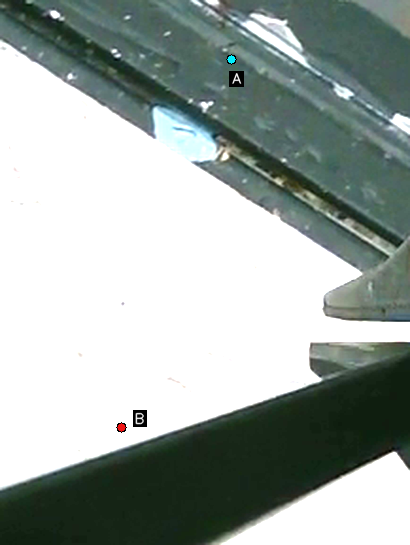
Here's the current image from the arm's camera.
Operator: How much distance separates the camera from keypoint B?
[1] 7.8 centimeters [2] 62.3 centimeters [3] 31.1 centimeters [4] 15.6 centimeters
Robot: [3]
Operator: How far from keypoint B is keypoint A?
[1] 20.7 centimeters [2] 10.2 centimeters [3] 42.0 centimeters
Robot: [1]
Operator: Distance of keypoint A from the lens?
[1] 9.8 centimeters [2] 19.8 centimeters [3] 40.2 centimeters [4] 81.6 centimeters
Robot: [3]
